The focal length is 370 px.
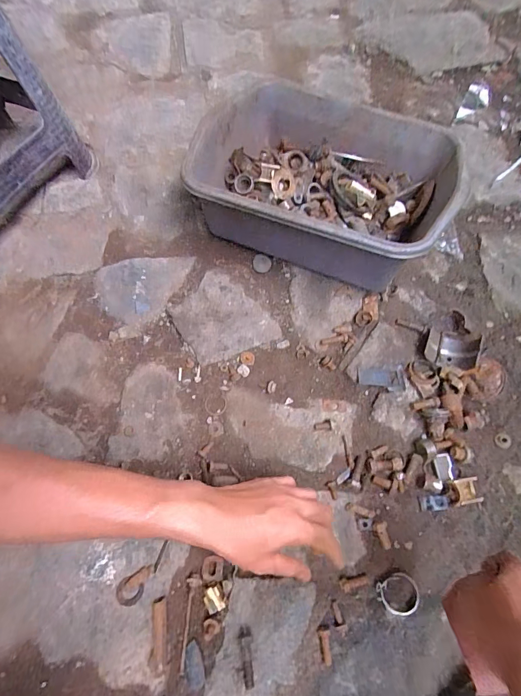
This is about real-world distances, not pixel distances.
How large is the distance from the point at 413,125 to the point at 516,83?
0.382 metres

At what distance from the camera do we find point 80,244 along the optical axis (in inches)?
22.37

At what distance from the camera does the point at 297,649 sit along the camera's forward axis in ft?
1.234

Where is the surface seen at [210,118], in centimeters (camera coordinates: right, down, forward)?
(-6.7, -30.2, 48.6)

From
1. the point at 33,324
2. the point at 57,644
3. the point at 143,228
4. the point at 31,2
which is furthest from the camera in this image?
the point at 31,2

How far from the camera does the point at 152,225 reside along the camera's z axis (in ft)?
1.901

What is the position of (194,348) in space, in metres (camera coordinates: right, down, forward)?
(-0.089, 0.000, 0.494)

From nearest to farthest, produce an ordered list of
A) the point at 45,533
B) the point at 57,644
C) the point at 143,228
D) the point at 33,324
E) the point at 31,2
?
1. the point at 45,533
2. the point at 57,644
3. the point at 33,324
4. the point at 143,228
5. the point at 31,2

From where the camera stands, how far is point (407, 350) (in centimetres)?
49.9

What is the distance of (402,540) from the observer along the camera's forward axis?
1.359ft

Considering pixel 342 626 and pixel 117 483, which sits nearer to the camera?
pixel 117 483

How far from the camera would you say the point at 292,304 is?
0.529 metres

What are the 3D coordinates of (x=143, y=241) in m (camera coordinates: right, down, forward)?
(-0.180, -0.164, 0.570)

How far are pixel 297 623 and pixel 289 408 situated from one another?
227 mm

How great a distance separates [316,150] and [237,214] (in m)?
0.151

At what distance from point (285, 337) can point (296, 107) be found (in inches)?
13.52

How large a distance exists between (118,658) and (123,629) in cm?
2.5

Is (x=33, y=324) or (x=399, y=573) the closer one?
(x=399, y=573)

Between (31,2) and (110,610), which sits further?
(31,2)

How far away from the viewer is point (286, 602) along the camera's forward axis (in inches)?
15.25

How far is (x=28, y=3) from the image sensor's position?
0.761 metres

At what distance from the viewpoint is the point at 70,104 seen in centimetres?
74.6

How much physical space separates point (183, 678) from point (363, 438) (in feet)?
1.033
